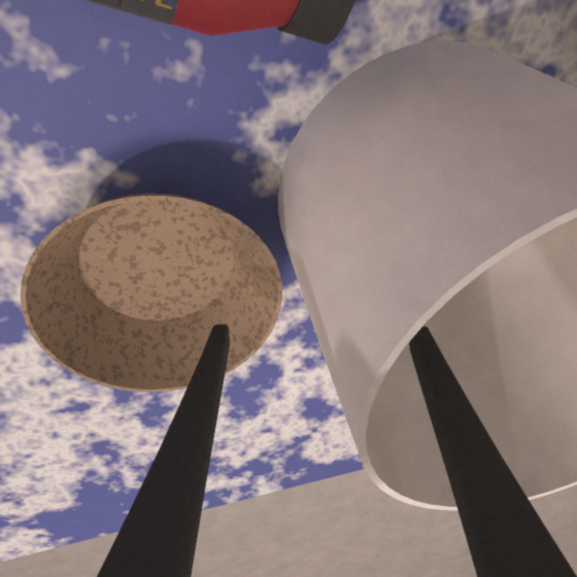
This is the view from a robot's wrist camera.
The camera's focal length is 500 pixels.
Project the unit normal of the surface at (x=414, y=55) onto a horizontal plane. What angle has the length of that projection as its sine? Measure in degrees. About 88 degrees.
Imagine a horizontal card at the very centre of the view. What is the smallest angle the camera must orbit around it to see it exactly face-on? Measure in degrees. About 40 degrees.
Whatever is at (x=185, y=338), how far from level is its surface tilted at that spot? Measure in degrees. About 62 degrees.
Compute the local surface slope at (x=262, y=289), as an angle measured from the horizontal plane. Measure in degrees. About 64 degrees.
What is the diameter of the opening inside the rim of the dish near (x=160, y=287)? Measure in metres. About 0.09 m.
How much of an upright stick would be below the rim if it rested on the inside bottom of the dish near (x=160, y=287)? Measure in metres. About 0.03 m.
